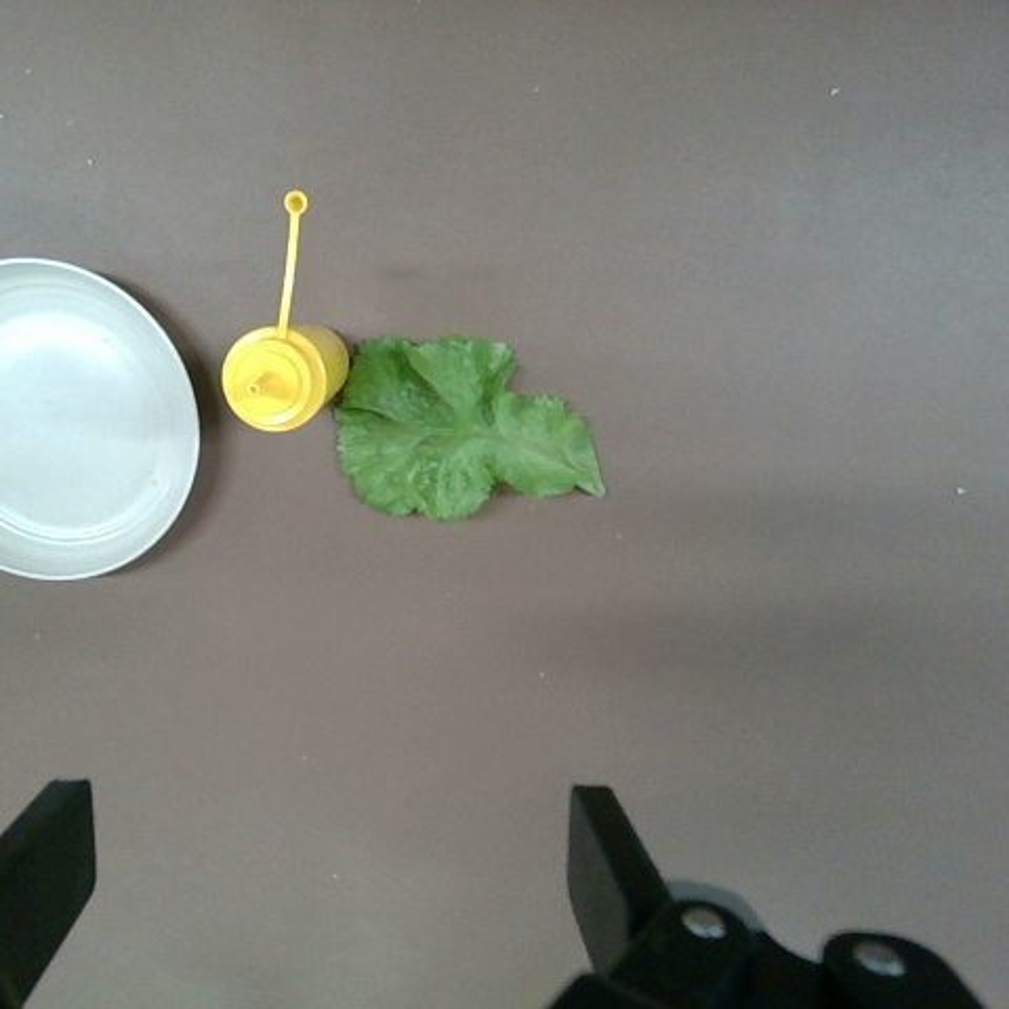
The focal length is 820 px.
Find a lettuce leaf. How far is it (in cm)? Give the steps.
Position in the image: (436, 429)
Endpoints: (339, 427), (587, 427)
Apparent span = 587 - 339 = 248 px
Real span ≈ 15.2 cm
Depth = focal length · real span / apparent span = 820 · 15.2 / 248 = 50.3 cm
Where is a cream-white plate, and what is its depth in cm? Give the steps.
Position in the image: (38, 400)
Endpoints: (42, 261), (42, 577)
Apparent span = 577 - 261 = 316 px
Real span ≈ 19.6 cm
Depth = focal length · real span / apparent span = 820 · 19.6 / 316 = 50.9 cm
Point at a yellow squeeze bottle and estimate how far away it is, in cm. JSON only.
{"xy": [286, 368], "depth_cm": 35.4}
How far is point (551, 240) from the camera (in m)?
0.48
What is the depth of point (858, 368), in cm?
48.5
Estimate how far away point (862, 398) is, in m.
0.49
